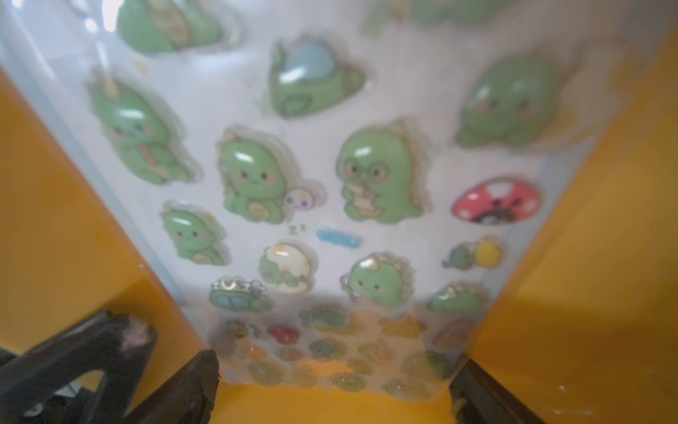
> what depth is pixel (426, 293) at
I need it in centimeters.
7
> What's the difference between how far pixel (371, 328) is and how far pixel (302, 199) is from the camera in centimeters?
2
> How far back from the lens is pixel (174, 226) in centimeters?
7
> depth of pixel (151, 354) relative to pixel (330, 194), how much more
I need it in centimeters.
3
